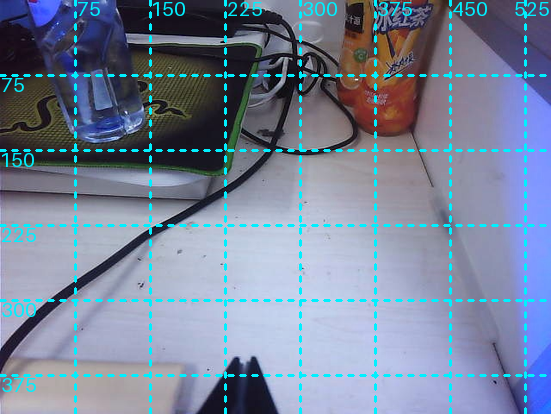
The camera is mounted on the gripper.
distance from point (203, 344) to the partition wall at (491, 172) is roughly 22.0 cm
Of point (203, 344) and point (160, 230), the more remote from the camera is point (160, 230).
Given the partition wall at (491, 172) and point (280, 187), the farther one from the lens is point (280, 187).
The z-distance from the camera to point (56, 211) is 33.5 cm.
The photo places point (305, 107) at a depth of 48.7 cm.
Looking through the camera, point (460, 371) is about 23.3 cm away.
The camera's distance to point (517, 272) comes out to 23.0 cm.
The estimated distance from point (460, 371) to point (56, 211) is 32.8 cm.
